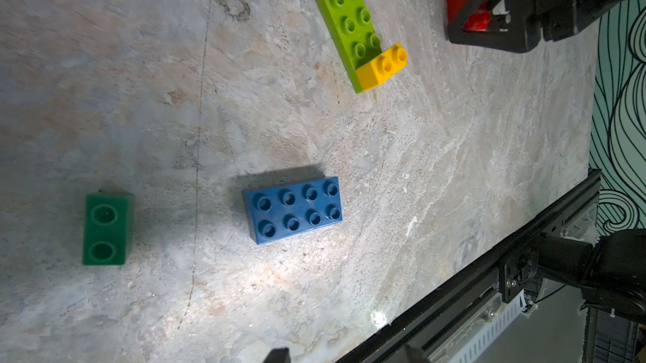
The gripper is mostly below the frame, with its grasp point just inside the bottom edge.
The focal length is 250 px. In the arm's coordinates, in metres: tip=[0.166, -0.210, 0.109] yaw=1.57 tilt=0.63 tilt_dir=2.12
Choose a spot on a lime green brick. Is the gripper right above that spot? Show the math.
Lime green brick: at (347, 17)
Going straight down, the gripper lands at: (267, 271)
Error right in the picture ≈ 0.062 m
Error up in the picture ≈ 0.166 m
Picture right, in the arm's axes = (cos(yaw), sin(yaw)) = (cos(1.57), sin(1.57)) = (0.001, 1.000)
Picture up, in the arm's axes = (-sin(yaw), cos(yaw)) = (-1.000, 0.001)
Move = error right × picture right + error up × picture up = 0.062 × (0.001, 1.000) + 0.166 × (-1.000, 0.001) = (-0.166, 0.062) m
New position = tip + move = (0.166, -0.210) + (-0.166, 0.062) = (0.000, -0.148) m
Length of the move = √((-0.166)² + 0.062²) = 0.177 m
Lined up (within 0.02 m)? 0.177 ≥ 0.02, so no
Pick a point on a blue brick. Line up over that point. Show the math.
Blue brick: at (287, 210)
Going straight down, the gripper lands at: (267, 271)
Error right in the picture ≈ 0.010 m
Error up in the picture ≈ 0.043 m
Picture right, in the arm's axes = (cos(yaw), sin(yaw)) = (cos(1.57), sin(1.57)) = (0.001, 1.000)
Picture up, in the arm's axes = (-sin(yaw), cos(yaw)) = (-1.000, 0.001)
Move = error right × picture right + error up × picture up = 0.010 × (0.001, 1.000) + 0.043 × (-1.000, 0.001) = (-0.043, 0.010) m
New position = tip + move = (0.166, -0.210) + (-0.043, 0.010) = (0.123, -0.200) m
Length of the move = √((-0.043)² + 0.010²) = 0.044 m
Lined up to begin with (within 0.02 m)? 0.044 ≥ 0.02, so no
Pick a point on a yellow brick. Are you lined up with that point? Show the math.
Yellow brick: at (377, 71)
Going straight down, the gripper lands at: (267, 271)
Error right in the picture ≈ 0.077 m
Error up in the picture ≈ 0.131 m
Picture right, in the arm's axes = (cos(yaw), sin(yaw)) = (cos(1.57), sin(1.57)) = (0.001, 1.000)
Picture up, in the arm's axes = (-sin(yaw), cos(yaw)) = (-1.000, 0.001)
Move = error right × picture right + error up × picture up = 0.077 × (0.001, 1.000) + 0.131 × (-1.000, 0.001) = (-0.131, 0.077) m
New position = tip + move = (0.166, -0.210) + (-0.131, 0.077) = (0.035, -0.133) m
Length of the move = √((-0.131)² + 0.077²) = 0.152 m
Lined up (within 0.02 m)? 0.152 ≥ 0.02, so no
